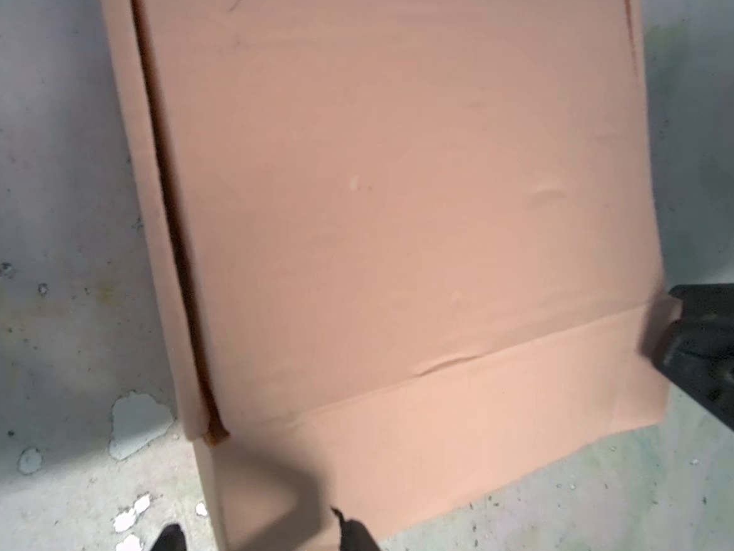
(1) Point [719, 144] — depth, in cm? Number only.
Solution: 25.6
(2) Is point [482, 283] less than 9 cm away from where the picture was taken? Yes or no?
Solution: no
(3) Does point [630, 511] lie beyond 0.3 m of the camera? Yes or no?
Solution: no
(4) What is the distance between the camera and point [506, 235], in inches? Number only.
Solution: 5.0
